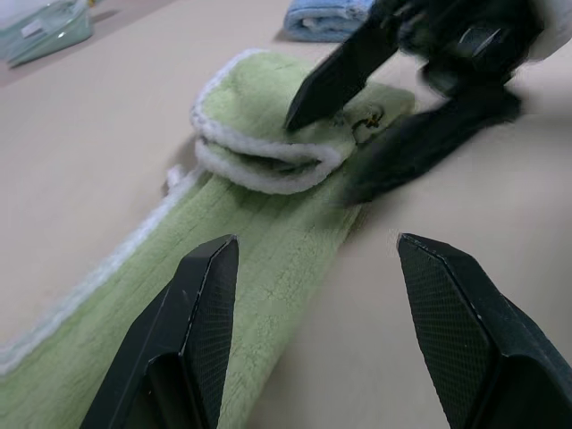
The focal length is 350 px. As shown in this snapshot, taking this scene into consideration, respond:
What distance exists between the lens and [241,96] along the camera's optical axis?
215 mm

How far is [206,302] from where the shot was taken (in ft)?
0.231

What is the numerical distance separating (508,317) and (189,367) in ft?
0.188

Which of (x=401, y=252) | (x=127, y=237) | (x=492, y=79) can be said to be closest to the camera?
(x=401, y=252)

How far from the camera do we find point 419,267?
8.9 cm

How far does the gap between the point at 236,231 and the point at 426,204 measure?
0.101 m

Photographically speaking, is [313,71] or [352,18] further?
[352,18]

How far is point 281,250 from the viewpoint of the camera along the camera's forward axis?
6.71 inches

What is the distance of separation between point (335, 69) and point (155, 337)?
0.534 feet

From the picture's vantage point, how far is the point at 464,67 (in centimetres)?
14.5

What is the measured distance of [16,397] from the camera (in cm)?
14.0

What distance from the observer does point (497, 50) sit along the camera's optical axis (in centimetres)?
13.7

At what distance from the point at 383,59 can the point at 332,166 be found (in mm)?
64

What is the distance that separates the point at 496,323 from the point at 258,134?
15.4 cm

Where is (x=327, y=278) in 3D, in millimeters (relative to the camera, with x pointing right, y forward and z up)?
(19, 160, -28)

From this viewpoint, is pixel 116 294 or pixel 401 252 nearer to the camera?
pixel 401 252

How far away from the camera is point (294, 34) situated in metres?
0.371

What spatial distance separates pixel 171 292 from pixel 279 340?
8.2 cm

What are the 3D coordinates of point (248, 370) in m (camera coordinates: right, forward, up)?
(-0.014, 0.132, -0.058)

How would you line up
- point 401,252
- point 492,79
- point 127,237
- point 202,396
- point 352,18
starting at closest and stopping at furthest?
point 202,396
point 401,252
point 492,79
point 127,237
point 352,18

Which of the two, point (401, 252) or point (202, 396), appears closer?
point (202, 396)

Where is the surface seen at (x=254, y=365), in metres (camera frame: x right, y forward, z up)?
(-0.012, 0.134, -0.057)

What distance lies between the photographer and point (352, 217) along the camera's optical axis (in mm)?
182
